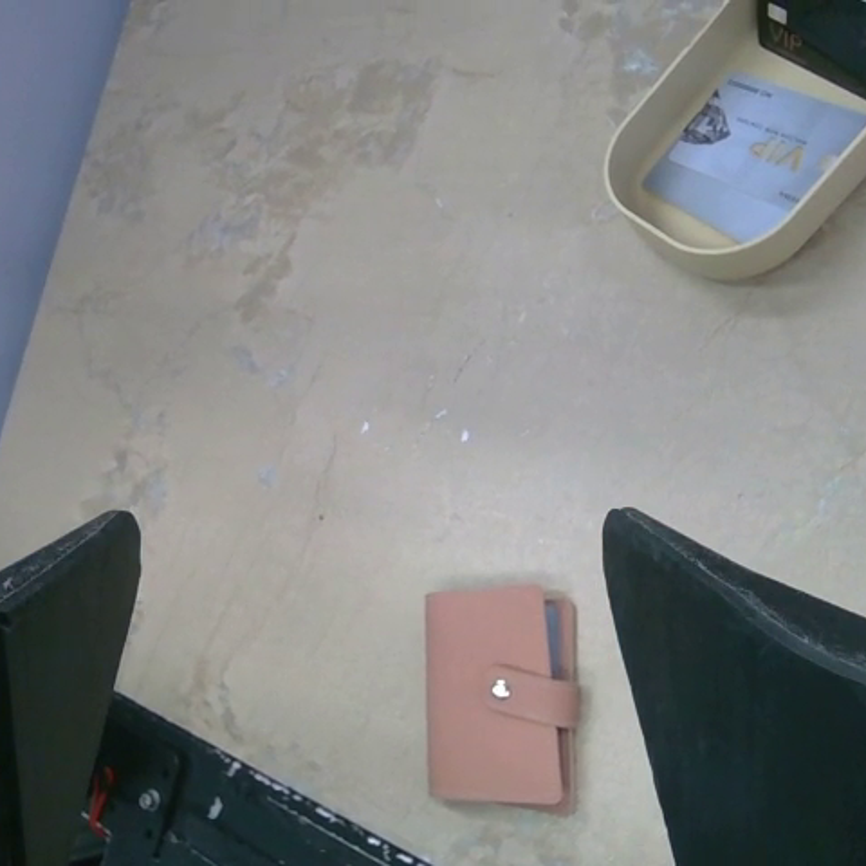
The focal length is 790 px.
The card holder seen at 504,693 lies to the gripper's right.
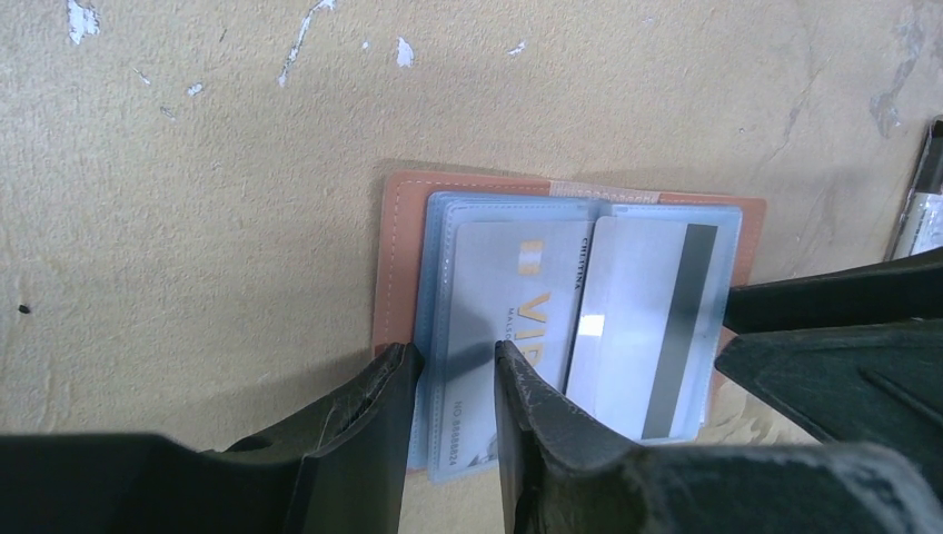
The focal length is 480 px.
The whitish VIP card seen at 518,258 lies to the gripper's right.
